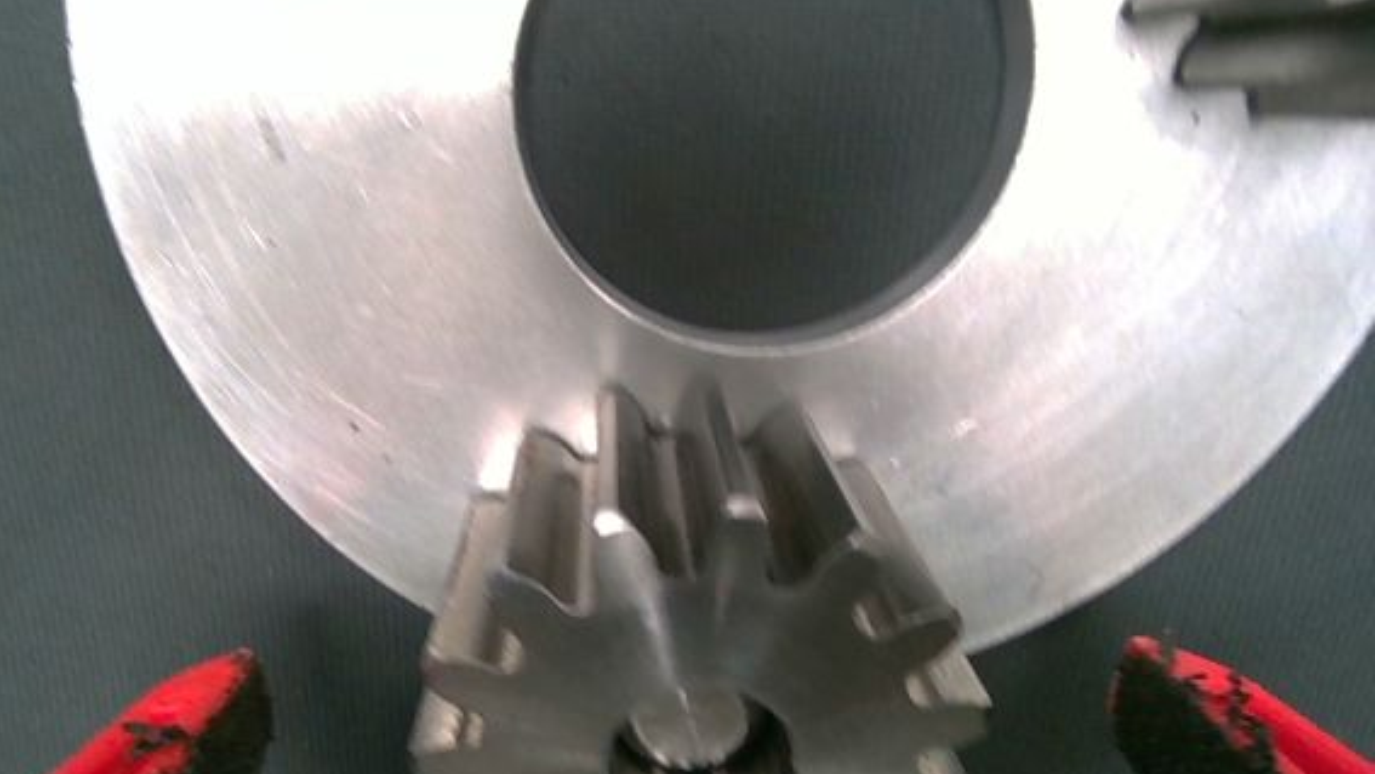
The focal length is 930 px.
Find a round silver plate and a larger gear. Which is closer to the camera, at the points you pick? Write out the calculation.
Round silver plate: at (364, 294), depth ≈ 10.0 cm
Larger gear: at (704, 690), depth ≈ 7.9 cm
Comparison: 7.9 < 10.0
Answer: larger gear
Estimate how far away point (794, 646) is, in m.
0.078
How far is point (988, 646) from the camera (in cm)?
12.4
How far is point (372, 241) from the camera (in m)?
0.097
